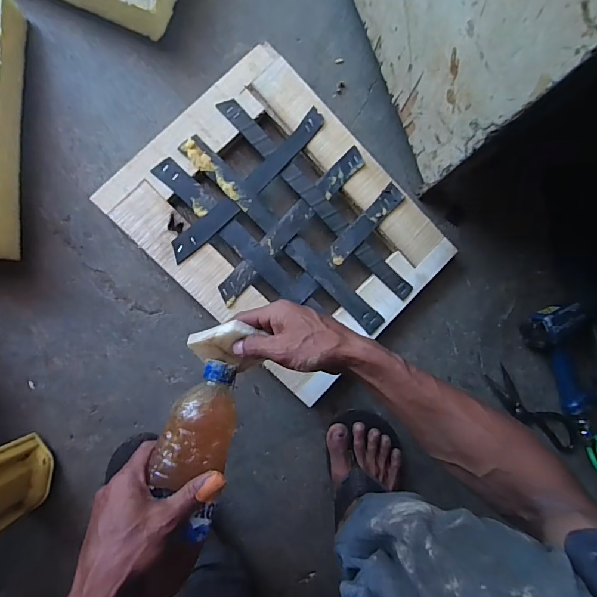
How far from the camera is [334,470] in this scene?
54.6 centimetres

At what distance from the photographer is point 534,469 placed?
330 millimetres

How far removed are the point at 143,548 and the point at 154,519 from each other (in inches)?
0.88

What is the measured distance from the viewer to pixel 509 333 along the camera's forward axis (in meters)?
0.601

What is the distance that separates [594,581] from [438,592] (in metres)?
0.085

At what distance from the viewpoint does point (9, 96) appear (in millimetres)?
501

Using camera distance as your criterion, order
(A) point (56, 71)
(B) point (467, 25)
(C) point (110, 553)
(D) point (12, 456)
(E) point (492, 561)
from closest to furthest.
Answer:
(E) point (492, 561)
(C) point (110, 553)
(B) point (467, 25)
(D) point (12, 456)
(A) point (56, 71)

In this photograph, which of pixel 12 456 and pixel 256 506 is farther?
pixel 256 506

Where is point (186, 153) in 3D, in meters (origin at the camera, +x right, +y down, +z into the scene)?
(-0.144, -0.187, 0.529)

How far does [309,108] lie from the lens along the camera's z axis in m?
0.549

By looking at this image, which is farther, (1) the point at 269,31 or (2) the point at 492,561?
(1) the point at 269,31

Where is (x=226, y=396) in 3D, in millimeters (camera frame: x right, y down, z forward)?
(-71, 99, 401)

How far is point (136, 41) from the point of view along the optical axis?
54.5 centimetres

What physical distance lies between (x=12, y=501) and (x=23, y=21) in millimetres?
588

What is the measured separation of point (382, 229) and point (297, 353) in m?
0.273

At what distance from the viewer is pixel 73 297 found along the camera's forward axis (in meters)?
0.544

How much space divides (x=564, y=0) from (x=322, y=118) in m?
0.324

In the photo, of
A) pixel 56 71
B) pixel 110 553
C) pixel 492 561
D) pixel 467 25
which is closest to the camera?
pixel 492 561

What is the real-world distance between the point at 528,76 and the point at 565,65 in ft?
0.115

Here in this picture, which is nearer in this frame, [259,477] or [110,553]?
[110,553]

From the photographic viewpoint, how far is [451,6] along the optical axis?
365mm

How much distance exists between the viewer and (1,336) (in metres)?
0.529

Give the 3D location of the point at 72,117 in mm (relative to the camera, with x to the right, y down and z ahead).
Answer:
(-293, -235, 540)
